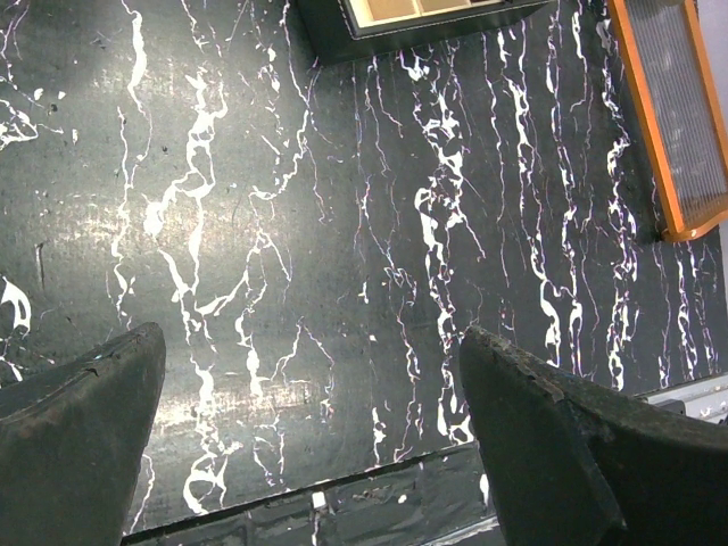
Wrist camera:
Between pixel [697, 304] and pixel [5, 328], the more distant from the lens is pixel [697, 304].
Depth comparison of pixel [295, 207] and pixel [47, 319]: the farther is pixel [295, 207].
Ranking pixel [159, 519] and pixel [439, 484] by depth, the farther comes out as pixel [439, 484].
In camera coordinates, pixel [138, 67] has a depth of 11.5 inches.
